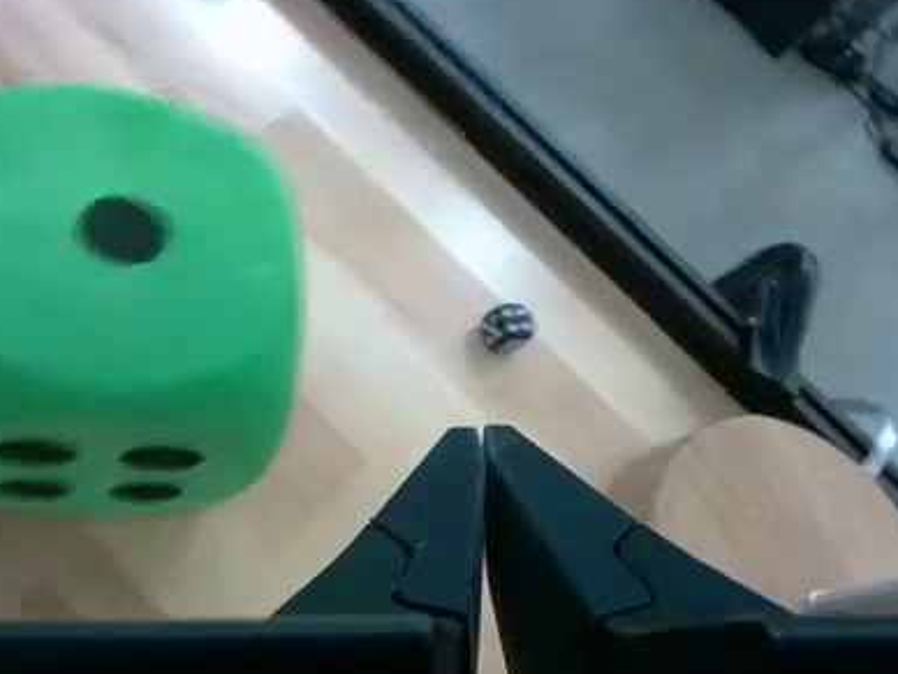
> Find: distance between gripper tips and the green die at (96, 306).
Approximately 8.3 centimetres.
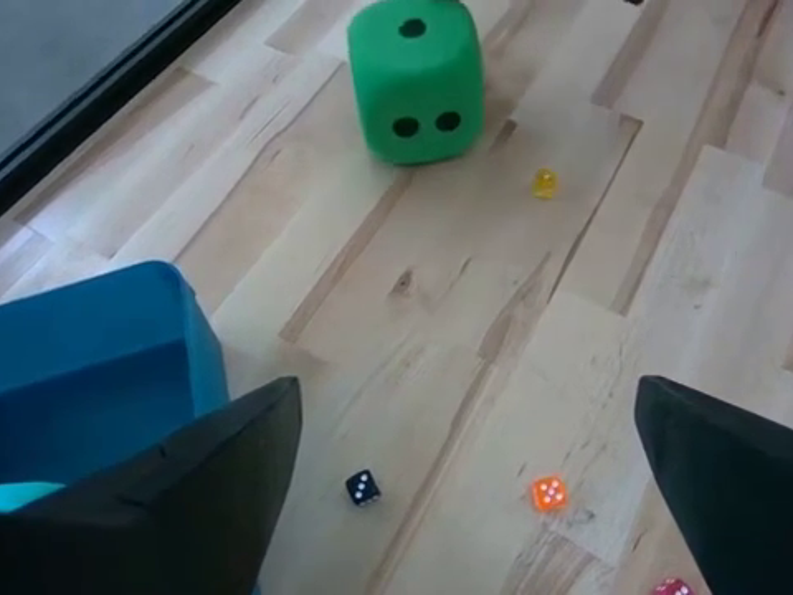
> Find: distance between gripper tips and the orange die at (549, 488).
Approximately 18.2 centimetres.
